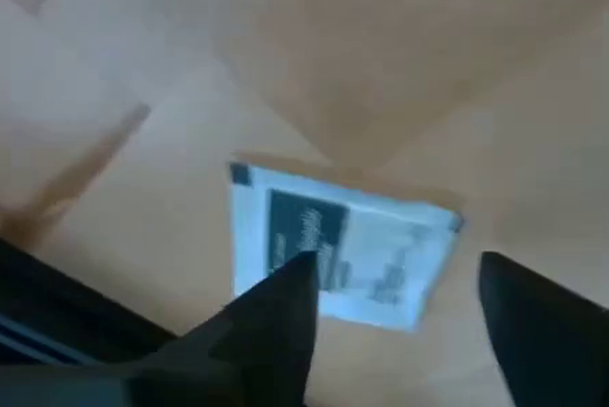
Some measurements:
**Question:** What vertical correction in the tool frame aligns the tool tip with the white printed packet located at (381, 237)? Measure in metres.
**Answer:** 0.008 m up

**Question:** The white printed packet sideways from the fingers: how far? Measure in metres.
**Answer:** 0.006 m to the left

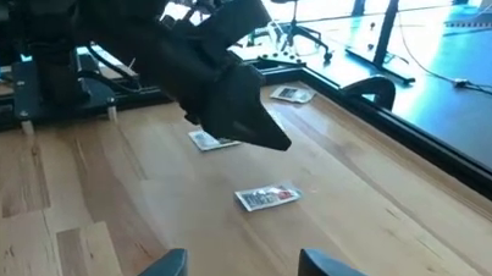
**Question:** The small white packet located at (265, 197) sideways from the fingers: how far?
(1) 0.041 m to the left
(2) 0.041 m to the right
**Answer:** (2)

